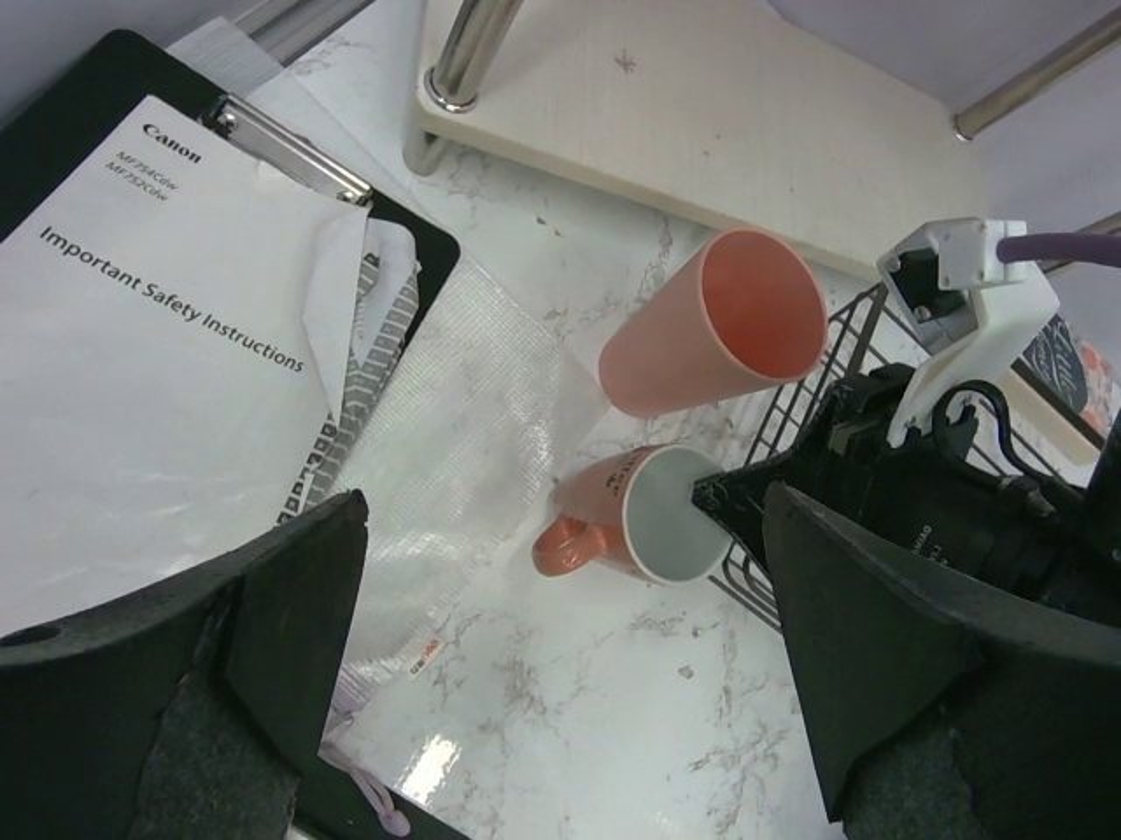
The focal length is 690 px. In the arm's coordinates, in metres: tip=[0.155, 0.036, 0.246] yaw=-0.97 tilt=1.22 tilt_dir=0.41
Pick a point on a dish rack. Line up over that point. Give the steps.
Dish rack: at (741, 587)
Going straight down, the gripper lands at: (355, 578)
Error right in the picture ≈ 0.253 m
Error up in the picture ≈ 0.001 m
Picture right, in the arm's axes = (cos(yaw), sin(yaw)) = (cos(-0.97), sin(-0.97)) = (0.565, -0.825)
Picture up, in the arm's axes = (-sin(yaw), cos(yaw)) = (0.825, 0.565)
Move = error right × picture right + error up × picture up = 0.253 × (0.565, -0.825) + 0.001 × (0.825, 0.565) = (0.144, -0.208) m
Target = tip + move = (0.155, 0.036) + (0.144, -0.208) = (0.299, -0.172) m
Length of the move = √(0.144² + (-0.208)²) = 0.253 m
Already lined up (within 0.02 m)? 0.253 ≥ 0.02, so no
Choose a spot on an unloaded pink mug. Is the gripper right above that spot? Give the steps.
Unloaded pink mug: at (617, 490)
Going straight down, the gripper lands at: (355, 578)
Error right in the picture ≈ 0.097 m
Error up in the picture ≈ 0.037 m
Picture right, in the arm's axes = (cos(yaw), sin(yaw)) = (cos(-0.97), sin(-0.97)) = (0.565, -0.825)
Picture up, in the arm's axes = (-sin(yaw), cos(yaw)) = (0.825, 0.565)
Move = error right × picture right + error up × picture up = 0.097 × (0.565, -0.825) + 0.037 × (0.825, 0.565) = (0.085, -0.059) m
Target = tip + move = (0.155, 0.036) + (0.085, -0.059) = (0.240, -0.023) m
Length of the move = √(0.085² + (-0.059)²) = 0.103 m
Lined up (within 0.02 m)? 0.103 ≥ 0.02, so no
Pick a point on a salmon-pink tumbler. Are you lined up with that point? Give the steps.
Salmon-pink tumbler: at (757, 324)
Going straight down, the gripper lands at: (355, 578)
Error right in the picture ≈ 0.206 m
Error up in the picture ≈ 0.149 m
Picture right, in the arm's axes = (cos(yaw), sin(yaw)) = (cos(-0.97), sin(-0.97)) = (0.565, -0.825)
Picture up, in the arm's axes = (-sin(yaw), cos(yaw)) = (0.825, 0.565)
Move = error right × picture right + error up × picture up = 0.206 × (0.565, -0.825) + 0.149 × (0.825, 0.565) = (0.239, -0.086) m
Target = tip + move = (0.155, 0.036) + (0.239, -0.086) = (0.394, -0.050) m
Length of the move = √(0.239² + (-0.086)²) = 0.254 m
Lined up (within 0.02 m)? 0.254 ≥ 0.02, so no
